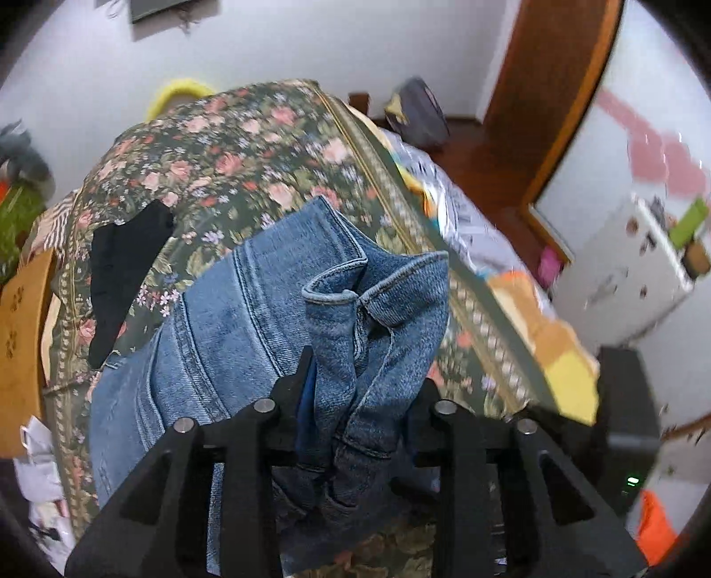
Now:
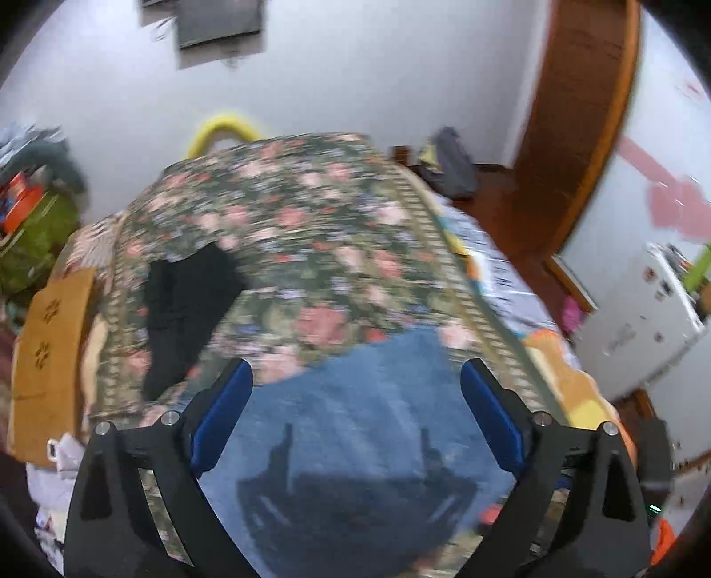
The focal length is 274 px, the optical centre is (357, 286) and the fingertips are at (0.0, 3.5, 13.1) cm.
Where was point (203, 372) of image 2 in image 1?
[129, 329]
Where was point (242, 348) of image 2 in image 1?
[163, 299]
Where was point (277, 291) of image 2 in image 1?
[201, 234]
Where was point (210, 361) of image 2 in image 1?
[135, 316]
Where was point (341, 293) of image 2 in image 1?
[270, 231]
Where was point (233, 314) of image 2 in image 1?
[157, 265]
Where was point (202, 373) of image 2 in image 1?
[128, 330]
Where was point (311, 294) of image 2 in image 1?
[236, 234]
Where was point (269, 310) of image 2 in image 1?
[191, 255]
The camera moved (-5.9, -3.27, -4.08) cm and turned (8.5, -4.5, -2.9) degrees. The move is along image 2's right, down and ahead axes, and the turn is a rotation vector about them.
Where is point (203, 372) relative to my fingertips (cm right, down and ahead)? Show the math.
Same point in image 1: (129, 329)
Lens distortion: too large to triangulate
Depth ~ 28.8 cm
Right of the camera ~ -19.0 cm
Down from the camera ~ 10.6 cm
From the fingertips = (right, down, depth) - fingertips = (-19.0, 10.6, 28.8) - (0.0, 3.5, 13.1) = (-19.0, 7.1, 15.7) cm
Between the fingers? no
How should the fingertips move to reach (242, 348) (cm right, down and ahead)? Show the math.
Same point in image 1: (163, 299)
Lens distortion: too large to triangulate
Depth ~ 30.5 cm
Right of the camera ~ -13.8 cm
Down from the camera ~ 7.5 cm
From the fingertips = (right, down, depth) - fingertips = (-13.8, 7.5, 30.5) - (0.0, 3.5, 13.1) = (-13.8, 4.0, 17.4) cm
Between the fingers? no
